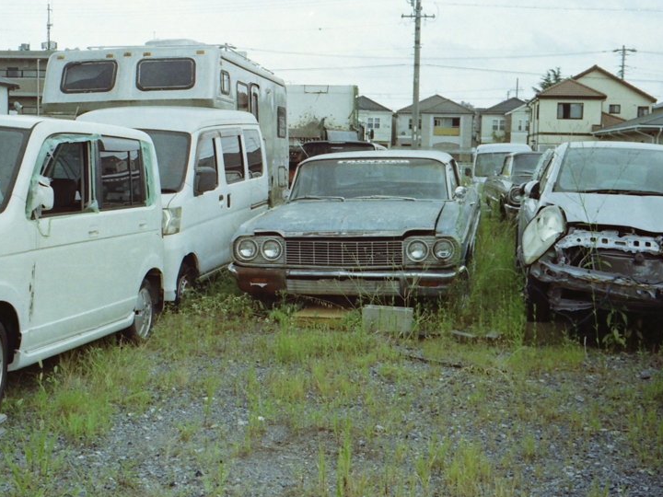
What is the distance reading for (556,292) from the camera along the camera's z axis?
702cm

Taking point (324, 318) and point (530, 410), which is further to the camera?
point (324, 318)

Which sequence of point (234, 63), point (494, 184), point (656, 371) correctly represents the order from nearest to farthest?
1. point (656, 371)
2. point (234, 63)
3. point (494, 184)

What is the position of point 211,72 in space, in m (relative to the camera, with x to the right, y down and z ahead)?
(-1.56, -2.29, 10.92)

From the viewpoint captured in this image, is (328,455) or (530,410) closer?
(328,455)

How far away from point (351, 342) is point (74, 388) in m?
2.37

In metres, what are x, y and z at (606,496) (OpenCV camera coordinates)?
(1.32, 1.19, 4.15)

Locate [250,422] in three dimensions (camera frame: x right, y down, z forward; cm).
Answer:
(-49, 106, 511)

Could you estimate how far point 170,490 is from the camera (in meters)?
4.09

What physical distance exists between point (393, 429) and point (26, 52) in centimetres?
7309

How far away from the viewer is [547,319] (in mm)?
7383

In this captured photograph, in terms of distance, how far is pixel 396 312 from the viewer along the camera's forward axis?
7318mm

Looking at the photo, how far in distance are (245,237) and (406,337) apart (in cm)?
171

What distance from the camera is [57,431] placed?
4.72 m

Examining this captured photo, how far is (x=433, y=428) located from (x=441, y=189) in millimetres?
4320

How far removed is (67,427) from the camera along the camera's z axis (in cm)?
481

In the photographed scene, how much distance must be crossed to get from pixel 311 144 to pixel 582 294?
15008 millimetres

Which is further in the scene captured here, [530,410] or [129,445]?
[530,410]

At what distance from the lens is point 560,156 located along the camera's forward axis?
29.2 feet

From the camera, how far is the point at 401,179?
364 inches

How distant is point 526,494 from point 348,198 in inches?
205

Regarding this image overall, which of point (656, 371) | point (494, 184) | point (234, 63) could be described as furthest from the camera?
point (494, 184)

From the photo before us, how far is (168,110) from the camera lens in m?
8.91
